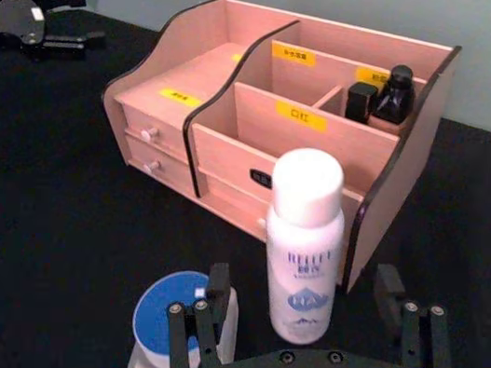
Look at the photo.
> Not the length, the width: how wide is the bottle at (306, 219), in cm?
about 4.1 cm
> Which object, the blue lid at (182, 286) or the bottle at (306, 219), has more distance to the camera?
the blue lid
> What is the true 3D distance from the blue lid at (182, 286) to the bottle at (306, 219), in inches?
about 4.2 in
